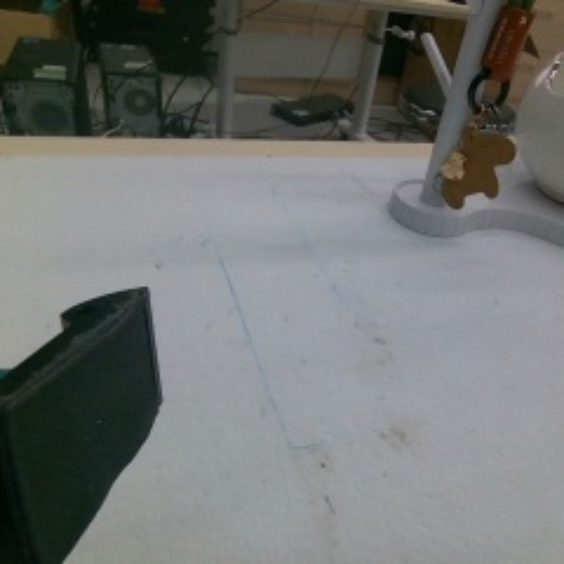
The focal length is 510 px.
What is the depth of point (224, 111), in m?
1.798
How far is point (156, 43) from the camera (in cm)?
244.6
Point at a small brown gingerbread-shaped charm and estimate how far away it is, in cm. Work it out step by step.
Pixel: (487, 149)
Opposite edges: (455, 208), (491, 131)
Size in the image = √((491 - 455)² + (208 - 131)²) = 85 px
Physical size ≈ 5.4 cm
Depth = focal length × physical size / size in the image = 510 × 5.4 / 85 = 32.4 cm
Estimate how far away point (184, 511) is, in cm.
16.6
